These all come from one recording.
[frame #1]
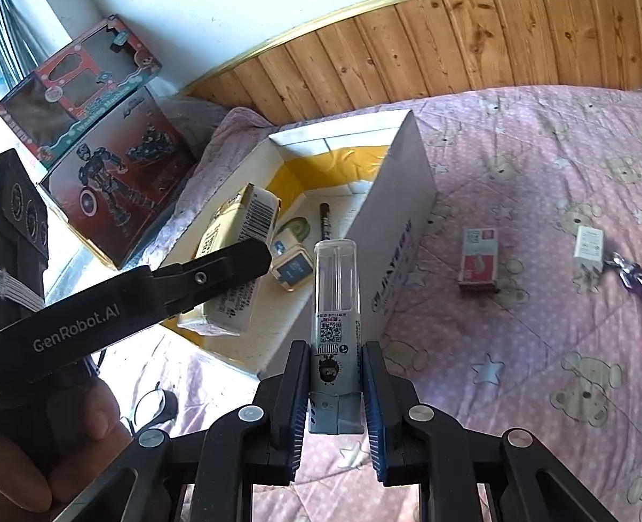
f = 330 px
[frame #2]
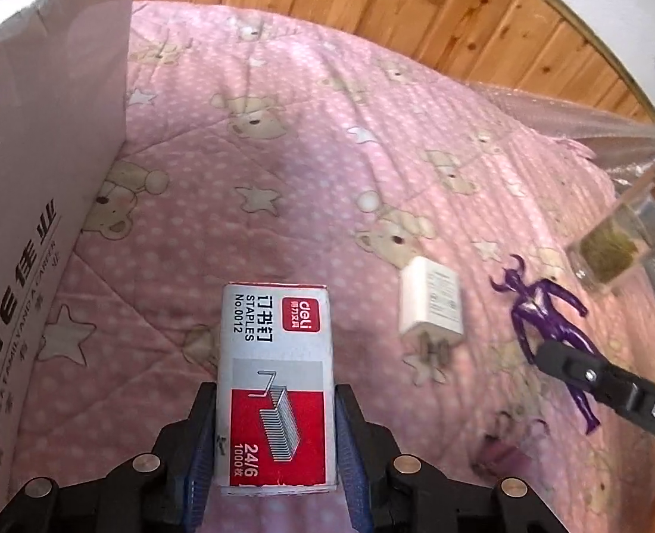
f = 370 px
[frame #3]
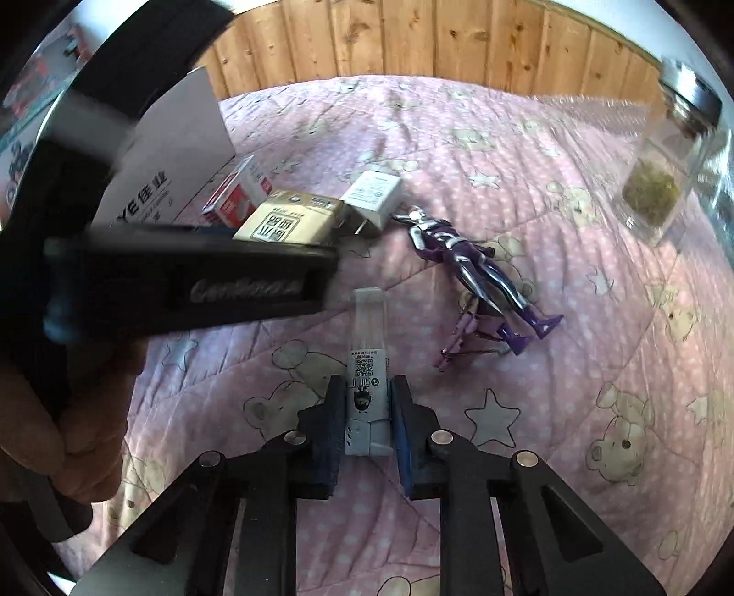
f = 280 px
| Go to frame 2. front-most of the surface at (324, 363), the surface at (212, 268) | the surface at (324, 363) |
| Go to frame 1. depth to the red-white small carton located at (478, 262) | 283 millimetres |
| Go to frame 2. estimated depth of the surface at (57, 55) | 79 millimetres |
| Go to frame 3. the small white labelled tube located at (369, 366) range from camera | 122 millimetres |
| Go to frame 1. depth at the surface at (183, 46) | 721 millimetres |
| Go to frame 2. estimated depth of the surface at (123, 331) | 135 millimetres |
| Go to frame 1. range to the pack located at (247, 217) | 160 millimetres |
